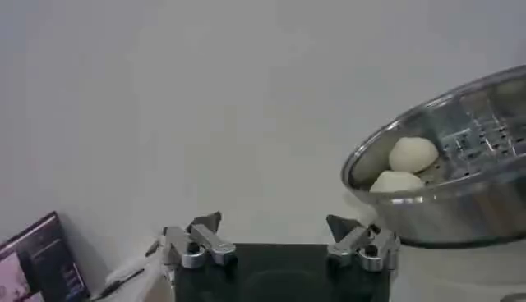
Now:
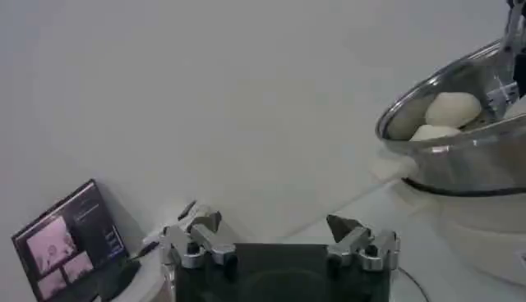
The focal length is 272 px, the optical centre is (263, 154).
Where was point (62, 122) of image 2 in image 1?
[79, 110]
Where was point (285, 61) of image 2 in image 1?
[302, 51]
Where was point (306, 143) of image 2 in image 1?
[322, 135]
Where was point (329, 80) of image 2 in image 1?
[346, 71]
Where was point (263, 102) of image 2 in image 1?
[279, 93]
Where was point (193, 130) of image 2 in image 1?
[208, 119]
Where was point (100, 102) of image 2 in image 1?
[116, 90]
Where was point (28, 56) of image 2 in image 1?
[46, 43]
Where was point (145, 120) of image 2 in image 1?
[161, 109]
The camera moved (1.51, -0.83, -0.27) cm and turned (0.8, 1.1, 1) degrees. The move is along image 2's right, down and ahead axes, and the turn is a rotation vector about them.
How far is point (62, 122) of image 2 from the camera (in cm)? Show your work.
Same point in image 1: (79, 110)
Lens distortion: small
Without the rotation = (79, 110) rotated by (-0.8, -1.1, -1) degrees = (71, 117)
Parallax in x = 71 − 62 = 9 px, too small to triangulate
Estimated depth ≈ 41.4 cm
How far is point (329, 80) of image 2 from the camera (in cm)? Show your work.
Same point in image 1: (346, 71)
Lens distortion: small
Without the rotation = (346, 71) rotated by (-0.8, -1.1, -1) degrees = (339, 74)
Parallax in x = 339 − 329 = 10 px
Pixels from centre = 339 − 263 = 76 px
Depth = (focal length × move right − pixels from centre × move ahead) / parallax = (272 × 1.51 − 76 × (-0.27)) / 10 = (410.72 − (-20.52)) / 10 = 431.24 / 10 = 43.1 cm
